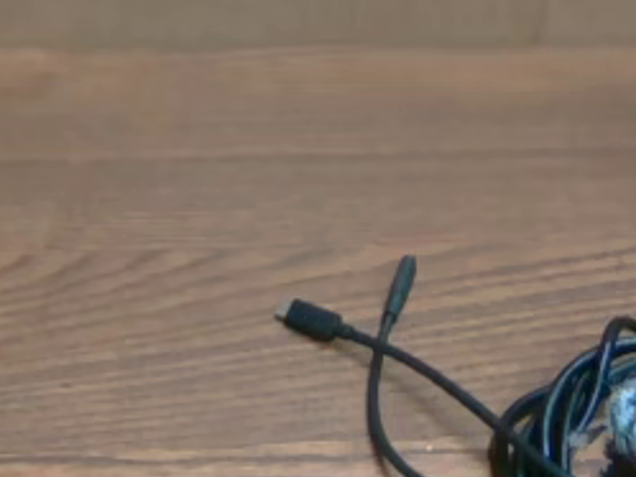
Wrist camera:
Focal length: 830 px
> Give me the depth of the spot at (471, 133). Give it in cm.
About 52.2 centimetres
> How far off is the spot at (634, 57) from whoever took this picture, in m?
About 0.643 metres
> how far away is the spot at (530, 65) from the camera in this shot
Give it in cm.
About 61.5 centimetres
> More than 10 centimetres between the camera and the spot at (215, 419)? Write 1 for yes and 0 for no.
1
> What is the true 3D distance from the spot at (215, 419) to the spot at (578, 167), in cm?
About 28.1 centimetres
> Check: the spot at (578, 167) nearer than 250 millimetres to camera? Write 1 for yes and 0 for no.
0
